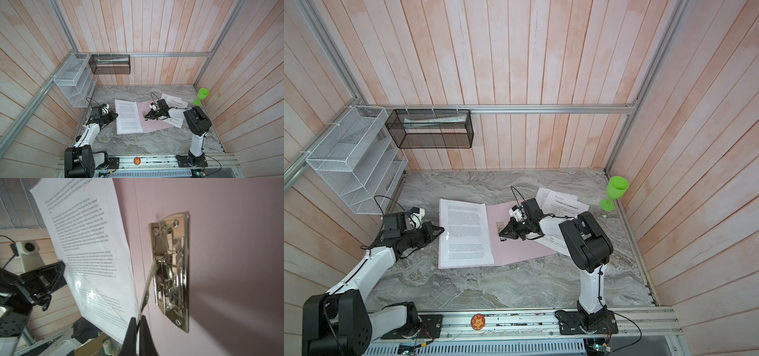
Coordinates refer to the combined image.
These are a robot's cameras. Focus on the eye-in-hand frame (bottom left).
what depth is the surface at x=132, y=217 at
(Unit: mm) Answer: Looks like 107 millimetres.
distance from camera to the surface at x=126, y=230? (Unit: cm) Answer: About 11.7 centimetres.
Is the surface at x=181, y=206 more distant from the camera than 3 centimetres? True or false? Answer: True
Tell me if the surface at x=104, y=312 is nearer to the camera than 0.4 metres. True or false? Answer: True
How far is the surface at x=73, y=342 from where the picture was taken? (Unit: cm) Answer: Its depth is about 36.8 centimetres.
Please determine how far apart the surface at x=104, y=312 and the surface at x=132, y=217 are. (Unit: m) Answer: That's roughly 0.188 metres.
